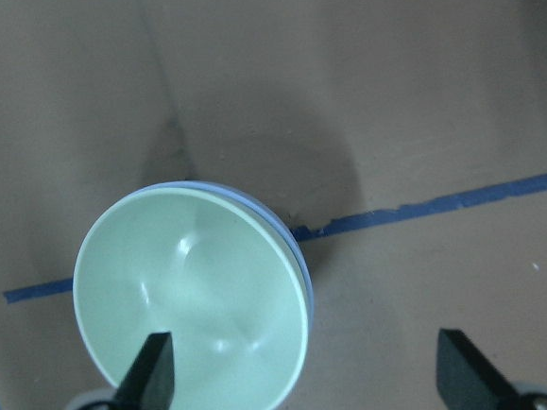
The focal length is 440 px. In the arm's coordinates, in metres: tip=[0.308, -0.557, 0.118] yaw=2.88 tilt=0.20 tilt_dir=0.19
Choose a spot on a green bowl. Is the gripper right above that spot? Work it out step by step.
Green bowl: at (188, 296)
Spot straight below the gripper: (323, 242)
Error right in the image ≈ -0.088 m
Error up in the image ≈ -0.039 m
Image right, in the arm's axes = (cos(yaw), sin(yaw)) = (cos(2.88), sin(2.88)) = (-0.966, 0.259)
Image up, in the arm's axes = (-sin(yaw), cos(yaw)) = (-0.259, -0.966)
Move = error right · image right + error up · image up = -0.088 · (-0.966, 0.259) + (-0.039) · (-0.259, -0.966) = (0.095, 0.015) m
New position = tip + move = (0.308, -0.557) + (0.095, 0.015) = (0.403, -0.542) m
Length of the move = √(0.095² + 0.015²) = 0.096 m
Lined up (within 0.02 m)? 0.096 ≥ 0.02, so no
